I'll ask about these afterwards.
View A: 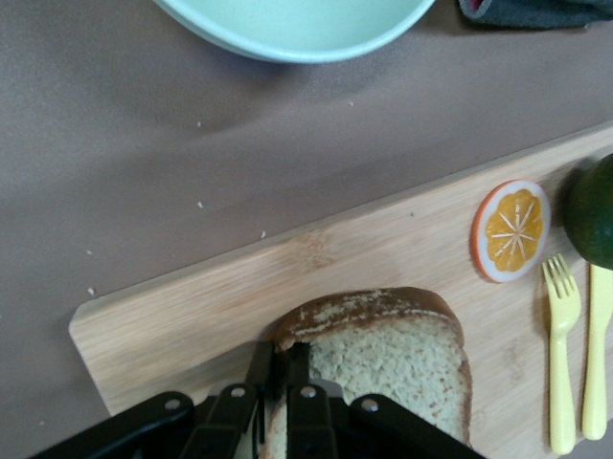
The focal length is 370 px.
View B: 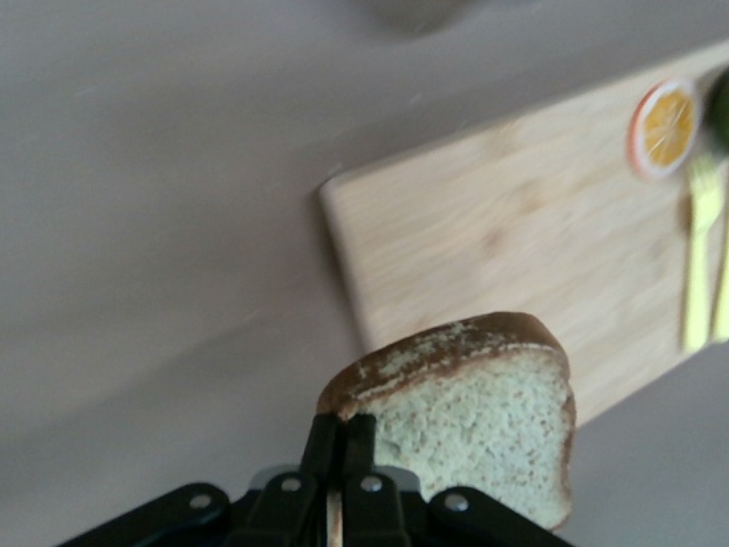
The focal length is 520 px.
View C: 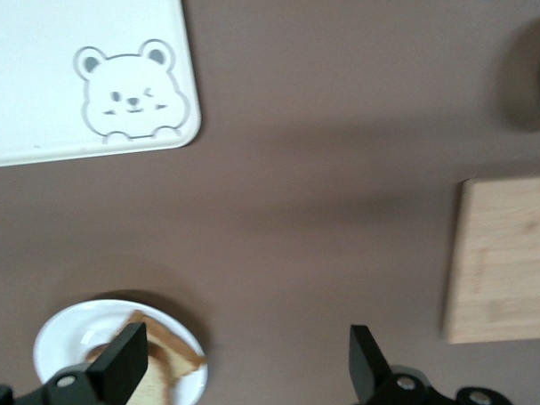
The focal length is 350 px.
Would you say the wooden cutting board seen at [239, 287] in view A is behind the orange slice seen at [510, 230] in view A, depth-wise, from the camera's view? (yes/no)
no
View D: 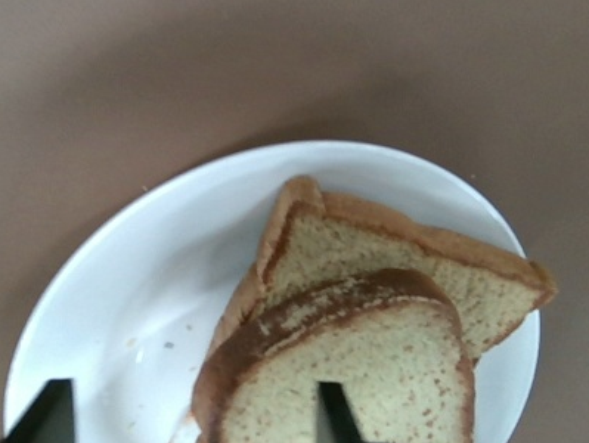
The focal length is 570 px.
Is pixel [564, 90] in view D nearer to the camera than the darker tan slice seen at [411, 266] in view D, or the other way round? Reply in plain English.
Between the darker tan slice seen at [411, 266] in view D and pixel [564, 90] in view D, the one closer to the camera is the darker tan slice seen at [411, 266] in view D.
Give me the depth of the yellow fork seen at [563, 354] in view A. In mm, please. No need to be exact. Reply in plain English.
The distance from the camera to the yellow fork seen at [563, 354] in view A comes out to 243 mm.
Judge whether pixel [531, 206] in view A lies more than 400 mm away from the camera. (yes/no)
no
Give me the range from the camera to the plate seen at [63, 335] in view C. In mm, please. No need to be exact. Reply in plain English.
The plate seen at [63, 335] in view C sits 456 mm from the camera.
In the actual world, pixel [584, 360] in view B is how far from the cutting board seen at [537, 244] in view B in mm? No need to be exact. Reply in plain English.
Pixel [584, 360] in view B and the cutting board seen at [537, 244] in view B are 109 mm apart.
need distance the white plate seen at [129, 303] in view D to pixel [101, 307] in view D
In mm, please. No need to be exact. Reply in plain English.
Measured in 3D, the distance from the white plate seen at [129, 303] in view D to pixel [101, 307] in view D is 14 mm.
